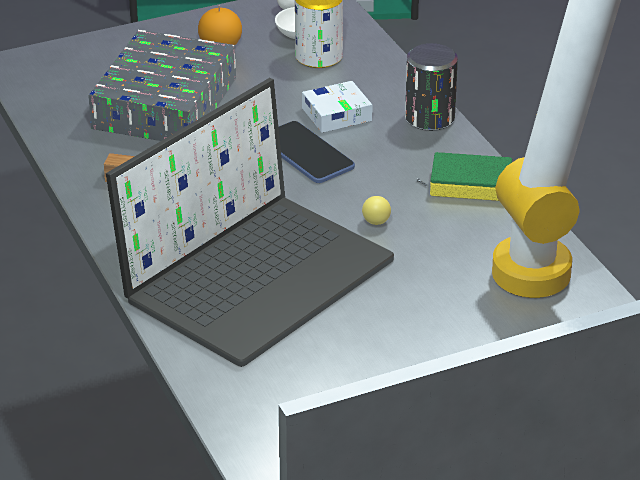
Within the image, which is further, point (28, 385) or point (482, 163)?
point (28, 385)

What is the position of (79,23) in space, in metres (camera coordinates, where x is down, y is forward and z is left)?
(-0.503, 4.638, 0.559)

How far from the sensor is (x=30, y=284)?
382.9 centimetres

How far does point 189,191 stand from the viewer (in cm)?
262.4

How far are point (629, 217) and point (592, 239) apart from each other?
0.366 ft

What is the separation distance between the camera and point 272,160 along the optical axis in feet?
8.978

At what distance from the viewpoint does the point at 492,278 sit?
265.1cm

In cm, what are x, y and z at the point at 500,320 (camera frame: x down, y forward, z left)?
(10.4, 257.8, -23.3)

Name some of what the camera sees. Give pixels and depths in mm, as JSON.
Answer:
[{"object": "can", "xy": [431, 86], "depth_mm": 2893}, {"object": "laptop", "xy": [229, 234], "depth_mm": 2711}]

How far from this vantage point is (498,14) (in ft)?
15.328

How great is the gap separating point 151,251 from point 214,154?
0.510 feet

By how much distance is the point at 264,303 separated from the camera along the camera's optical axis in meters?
2.587

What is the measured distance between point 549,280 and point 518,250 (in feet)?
0.184

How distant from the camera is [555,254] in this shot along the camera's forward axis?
2.623 meters

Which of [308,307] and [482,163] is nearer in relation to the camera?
[308,307]

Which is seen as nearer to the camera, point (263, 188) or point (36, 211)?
point (263, 188)

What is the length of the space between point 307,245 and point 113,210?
296 millimetres

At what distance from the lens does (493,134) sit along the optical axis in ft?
13.962
